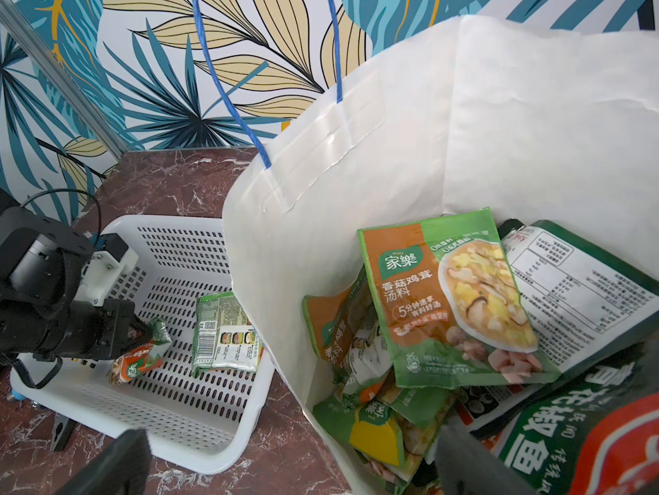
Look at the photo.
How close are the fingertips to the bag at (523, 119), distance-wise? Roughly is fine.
11 in
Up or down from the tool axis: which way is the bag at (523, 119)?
up
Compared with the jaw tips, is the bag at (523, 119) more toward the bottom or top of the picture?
top
